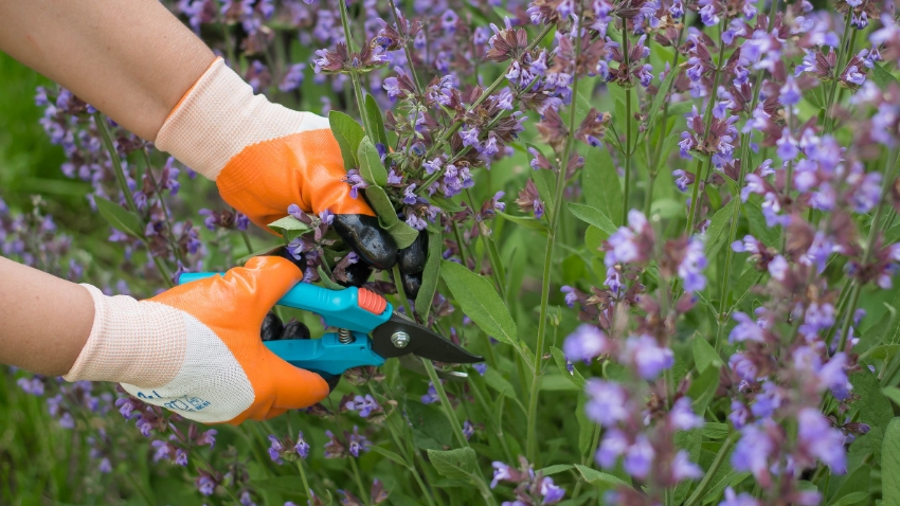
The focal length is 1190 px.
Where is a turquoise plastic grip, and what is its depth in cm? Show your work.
Location: (335, 317)
Opposite edges: (180, 276), (383, 359)
Apparent span = sqrt((383 - 180)^2 + (359 - 276)^2) = 219 px
Real span: about 13.3 cm
Distance = focal length * real span / apparent span = 1190 * 13.3 / 219 = 72.3 cm
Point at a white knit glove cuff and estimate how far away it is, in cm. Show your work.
Location: (226, 122)
Opposite edges: (158, 134), (327, 120)
Apparent span = sqrt((327 - 158)^2 + (134 - 120)^2) = 170 px
Real span: about 11.2 cm
Distance = focal length * real span / apparent span = 1190 * 11.2 / 170 = 78.4 cm
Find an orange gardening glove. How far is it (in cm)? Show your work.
Location: (274, 164)
Opposite edges: (181, 98), (423, 268)
Apparent span = sqrt((423 - 181)^2 + (268 - 98)^2) = 296 px
Real span: about 19.4 cm
Distance = focal length * real span / apparent span = 1190 * 19.4 / 296 = 78.0 cm
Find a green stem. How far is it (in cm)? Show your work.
Location: (705, 134)
Opposite edges: (688, 234), (724, 24)
Apparent span = sqrt((724 - 688)^2 + (234 - 24)^2) = 213 px
Real span: about 12.4 cm
Distance = focal length * real span / apparent span = 1190 * 12.4 / 213 = 69.3 cm
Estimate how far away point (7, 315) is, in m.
0.664
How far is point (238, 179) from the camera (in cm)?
78.5
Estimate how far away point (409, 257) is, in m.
0.711
